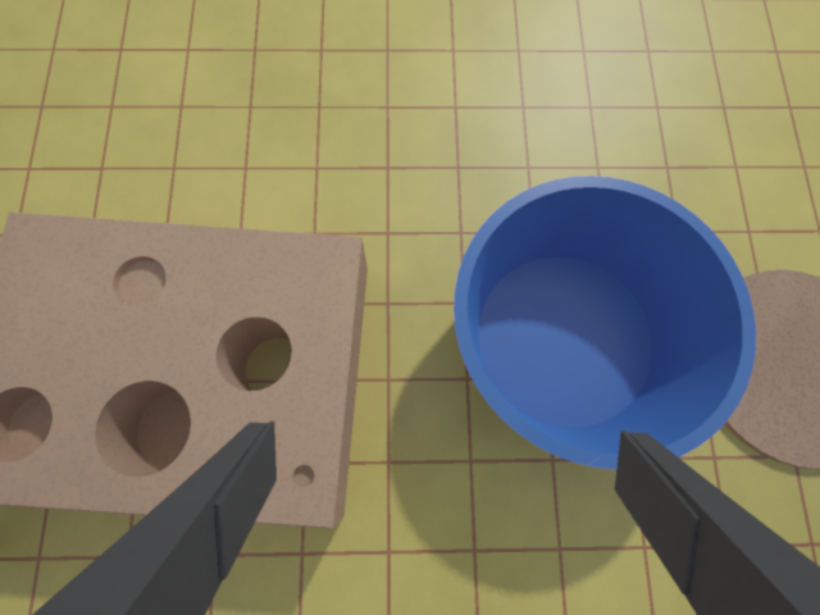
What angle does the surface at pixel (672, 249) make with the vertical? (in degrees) 13°
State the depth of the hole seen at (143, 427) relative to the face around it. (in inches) 1.2 inches
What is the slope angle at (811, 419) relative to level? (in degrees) 0°
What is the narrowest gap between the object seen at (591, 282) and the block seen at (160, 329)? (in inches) 1.5 inches
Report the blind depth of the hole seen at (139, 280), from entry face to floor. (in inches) 0.2 inches
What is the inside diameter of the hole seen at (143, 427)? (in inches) 1.3 inches
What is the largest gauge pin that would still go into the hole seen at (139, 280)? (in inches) 0.8 inches
